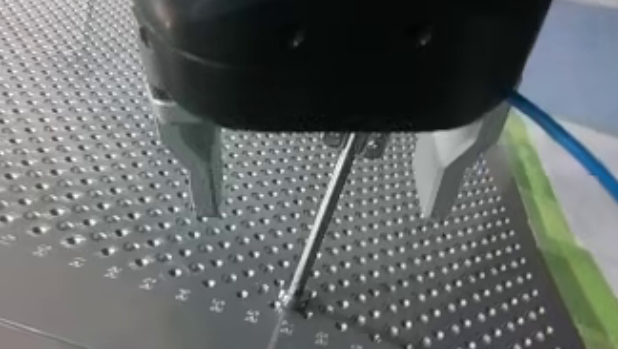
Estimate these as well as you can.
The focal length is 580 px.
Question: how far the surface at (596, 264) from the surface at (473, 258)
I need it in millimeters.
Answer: 125 millimetres

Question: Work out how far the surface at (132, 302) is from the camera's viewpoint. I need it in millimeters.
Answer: 298 millimetres

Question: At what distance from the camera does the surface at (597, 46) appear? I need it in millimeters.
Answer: 1141 millimetres

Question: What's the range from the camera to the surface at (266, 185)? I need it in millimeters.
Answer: 442 millimetres

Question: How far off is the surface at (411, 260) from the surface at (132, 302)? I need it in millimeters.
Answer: 203 millimetres

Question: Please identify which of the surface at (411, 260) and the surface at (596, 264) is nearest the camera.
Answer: the surface at (411, 260)

